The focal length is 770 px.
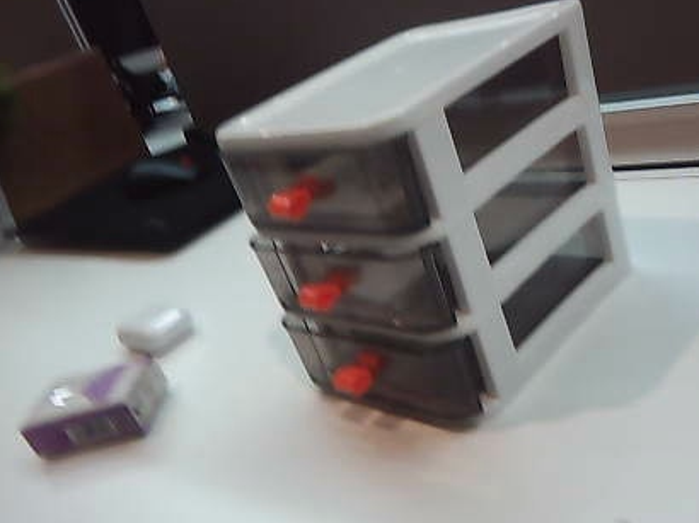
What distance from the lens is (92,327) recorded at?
2.234 ft

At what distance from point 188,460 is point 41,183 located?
0.774m

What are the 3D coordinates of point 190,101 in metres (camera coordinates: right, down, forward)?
(-0.214, -0.215, 1.083)

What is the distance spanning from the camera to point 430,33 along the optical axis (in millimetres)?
468

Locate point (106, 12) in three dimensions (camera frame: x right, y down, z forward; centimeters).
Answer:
(-43.1, -44.2, 145.5)

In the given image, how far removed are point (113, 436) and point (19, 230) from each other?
58.4cm

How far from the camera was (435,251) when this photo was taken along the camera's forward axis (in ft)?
1.126

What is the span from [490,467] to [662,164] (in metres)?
0.337

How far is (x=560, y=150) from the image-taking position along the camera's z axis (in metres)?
0.412

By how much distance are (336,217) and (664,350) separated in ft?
0.581

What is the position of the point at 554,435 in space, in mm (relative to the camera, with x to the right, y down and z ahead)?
(96, 81, 352)

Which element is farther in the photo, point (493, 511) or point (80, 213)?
point (80, 213)

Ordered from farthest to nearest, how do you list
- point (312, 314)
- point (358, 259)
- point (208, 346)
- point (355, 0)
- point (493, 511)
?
point (355, 0) → point (208, 346) → point (312, 314) → point (358, 259) → point (493, 511)

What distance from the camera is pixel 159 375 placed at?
0.518 metres

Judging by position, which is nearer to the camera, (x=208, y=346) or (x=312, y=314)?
(x=312, y=314)

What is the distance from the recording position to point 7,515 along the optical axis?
18.09 inches

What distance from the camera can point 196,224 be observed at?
2.650ft

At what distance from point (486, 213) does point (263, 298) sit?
0.898 ft

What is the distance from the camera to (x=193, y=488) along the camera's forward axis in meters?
0.417

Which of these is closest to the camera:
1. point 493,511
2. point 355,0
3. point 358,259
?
point 493,511

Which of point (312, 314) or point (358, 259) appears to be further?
point (312, 314)

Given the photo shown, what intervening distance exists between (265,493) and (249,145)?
17.3 centimetres

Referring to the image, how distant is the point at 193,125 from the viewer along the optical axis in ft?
3.651
